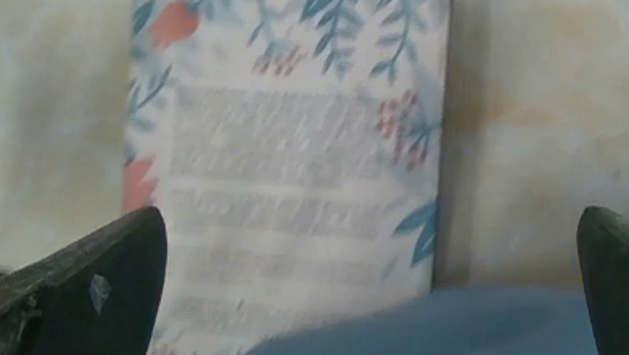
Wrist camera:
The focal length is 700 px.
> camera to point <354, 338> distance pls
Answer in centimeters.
That's 26.4 cm.
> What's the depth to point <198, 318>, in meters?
I'd estimate 0.290 m.
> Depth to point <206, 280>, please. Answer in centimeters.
The depth is 28.8 cm.
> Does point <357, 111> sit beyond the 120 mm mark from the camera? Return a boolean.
true
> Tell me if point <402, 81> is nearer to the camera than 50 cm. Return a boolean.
true
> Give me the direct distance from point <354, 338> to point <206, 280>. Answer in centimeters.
About 6.5 cm, straight-line.
